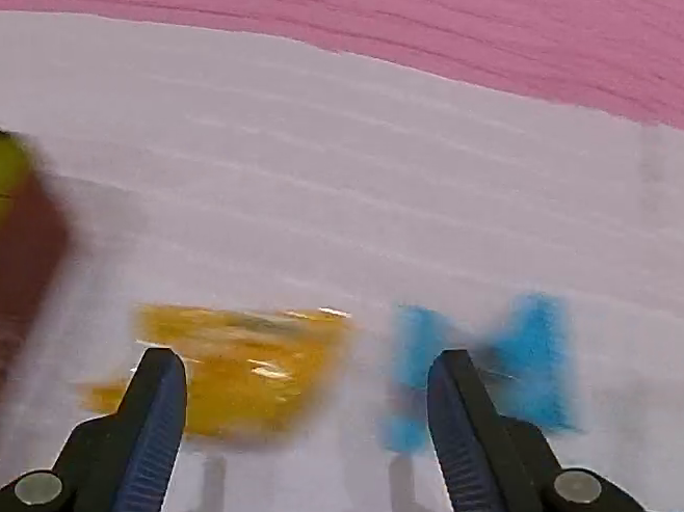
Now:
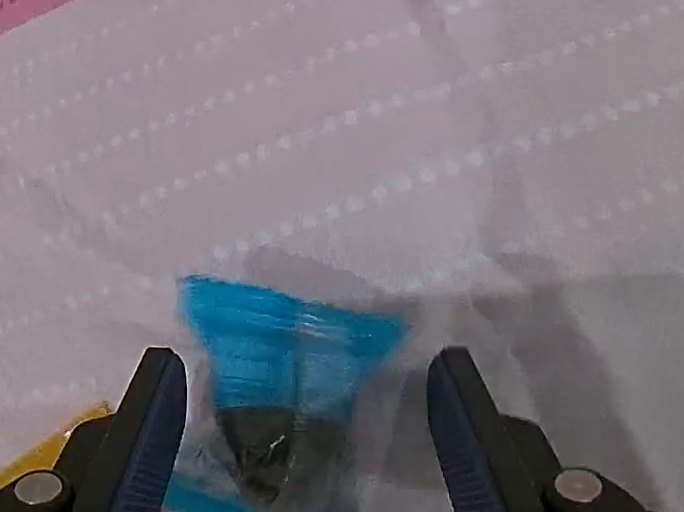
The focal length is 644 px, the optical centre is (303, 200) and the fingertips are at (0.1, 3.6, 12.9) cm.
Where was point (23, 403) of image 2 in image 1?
[279, 278]
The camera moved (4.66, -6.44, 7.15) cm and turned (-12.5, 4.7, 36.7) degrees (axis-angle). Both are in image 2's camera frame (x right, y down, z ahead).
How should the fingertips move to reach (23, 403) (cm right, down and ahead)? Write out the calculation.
In image 1: (279, 278)
Lens distortion: too large to triangulate
Estimated depth ~ 14.7 cm
Right of the camera ~ -7.1 cm
Down from the camera ~ 5.2 cm
Offset = (right, down, depth) - fingertips = (-7.1, 5.2, 14.7) - (0.1, 3.6, 12.9) = (-7.2, 1.6, 1.8) cm
Would closing now pinch that exact spot? no
